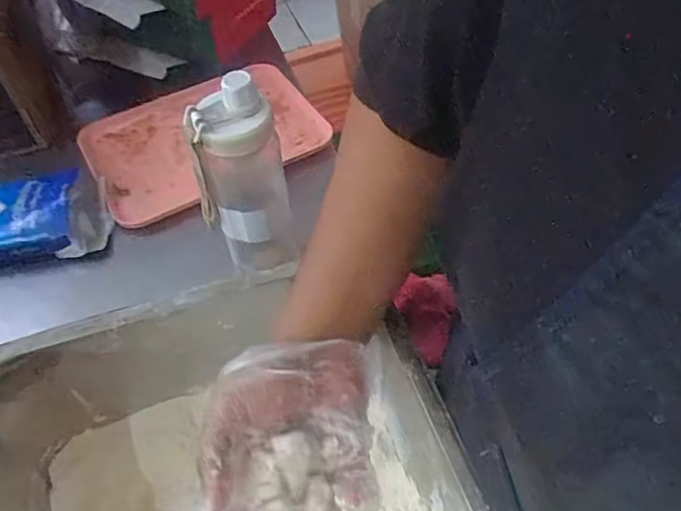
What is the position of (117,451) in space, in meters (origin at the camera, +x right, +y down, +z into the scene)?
(-0.197, 0.173, 0.497)

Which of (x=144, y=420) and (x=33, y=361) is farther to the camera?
(x=144, y=420)

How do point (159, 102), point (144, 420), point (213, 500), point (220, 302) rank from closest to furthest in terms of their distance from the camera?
point (213, 500) < point (220, 302) < point (144, 420) < point (159, 102)

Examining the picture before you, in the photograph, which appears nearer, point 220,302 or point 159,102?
point 220,302

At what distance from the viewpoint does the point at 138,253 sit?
0.65m

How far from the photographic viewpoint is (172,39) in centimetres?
83.3

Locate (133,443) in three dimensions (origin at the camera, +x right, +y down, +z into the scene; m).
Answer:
(-0.184, 0.167, 0.501)

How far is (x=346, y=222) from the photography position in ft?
1.26

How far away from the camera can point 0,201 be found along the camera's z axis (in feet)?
2.15

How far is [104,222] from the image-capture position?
66.7cm

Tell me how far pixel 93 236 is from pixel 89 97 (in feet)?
1.13

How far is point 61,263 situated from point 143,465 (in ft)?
0.90

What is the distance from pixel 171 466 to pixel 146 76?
0.63 m

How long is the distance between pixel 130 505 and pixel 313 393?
24.1cm

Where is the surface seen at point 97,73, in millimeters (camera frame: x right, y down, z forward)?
(-381, -285, 881)

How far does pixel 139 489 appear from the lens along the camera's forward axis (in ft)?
1.59

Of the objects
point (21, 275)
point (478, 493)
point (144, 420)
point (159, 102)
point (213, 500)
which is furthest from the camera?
point (159, 102)

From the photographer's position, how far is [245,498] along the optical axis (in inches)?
13.10

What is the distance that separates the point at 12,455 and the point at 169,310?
18.6 centimetres

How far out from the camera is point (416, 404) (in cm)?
38.9

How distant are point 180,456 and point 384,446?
0.18 metres

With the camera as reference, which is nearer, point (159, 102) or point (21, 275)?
point (21, 275)

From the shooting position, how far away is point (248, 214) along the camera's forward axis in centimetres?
53.4
